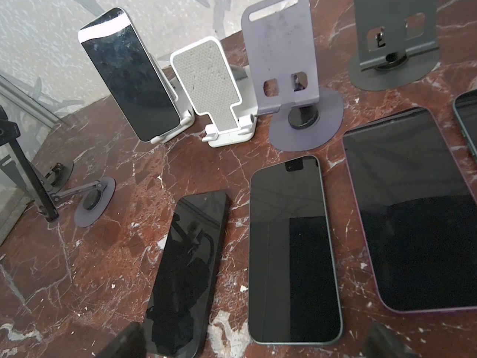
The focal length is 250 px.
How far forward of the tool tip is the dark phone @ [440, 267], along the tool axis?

About 5.7 centimetres, forward only.

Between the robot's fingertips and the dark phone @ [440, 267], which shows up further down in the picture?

The robot's fingertips are further down in the picture.

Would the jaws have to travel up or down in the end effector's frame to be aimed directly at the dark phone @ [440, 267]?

For pointing at the dark phone @ [440, 267], the required vertical shift in the tool frame is down.

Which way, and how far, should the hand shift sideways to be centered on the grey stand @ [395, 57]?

For the grey stand @ [395, 57]: 14.0 centimetres right.

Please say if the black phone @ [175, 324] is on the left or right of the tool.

The answer is left.

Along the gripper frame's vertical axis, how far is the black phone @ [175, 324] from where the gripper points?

For the arm to point straight at the black phone @ [175, 324], its up/down shift in the gripper's frame is 11.4 centimetres down.

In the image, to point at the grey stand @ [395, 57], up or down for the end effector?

It has to go up to point at the grey stand @ [395, 57].

